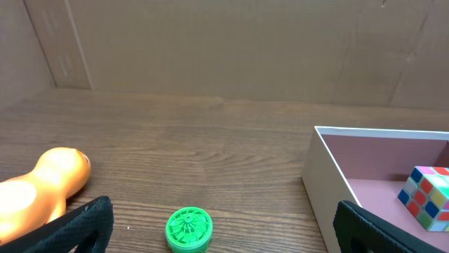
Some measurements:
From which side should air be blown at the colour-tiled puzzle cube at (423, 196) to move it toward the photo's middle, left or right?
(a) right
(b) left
(a)
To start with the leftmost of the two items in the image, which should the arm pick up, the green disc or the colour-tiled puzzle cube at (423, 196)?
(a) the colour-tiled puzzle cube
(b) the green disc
(b)
